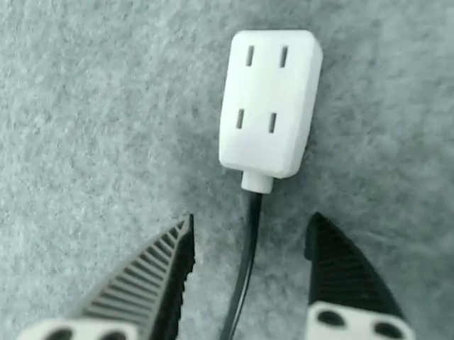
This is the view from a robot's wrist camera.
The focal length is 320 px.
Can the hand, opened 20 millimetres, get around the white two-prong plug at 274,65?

no

